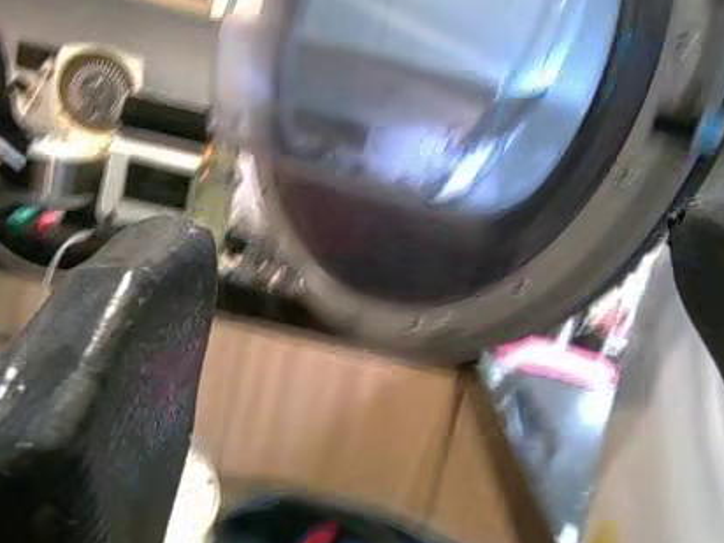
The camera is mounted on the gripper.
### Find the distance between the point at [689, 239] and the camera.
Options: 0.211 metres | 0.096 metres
0.096 metres

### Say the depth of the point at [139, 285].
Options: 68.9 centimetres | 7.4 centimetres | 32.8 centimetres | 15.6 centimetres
7.4 centimetres

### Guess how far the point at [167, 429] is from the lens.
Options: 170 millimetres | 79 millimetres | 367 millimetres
79 millimetres

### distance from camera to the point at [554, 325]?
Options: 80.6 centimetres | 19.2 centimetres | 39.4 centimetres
39.4 centimetres

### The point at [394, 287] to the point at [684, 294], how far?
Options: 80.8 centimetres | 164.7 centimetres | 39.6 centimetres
39.6 centimetres

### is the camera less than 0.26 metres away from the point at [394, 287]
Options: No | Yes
No

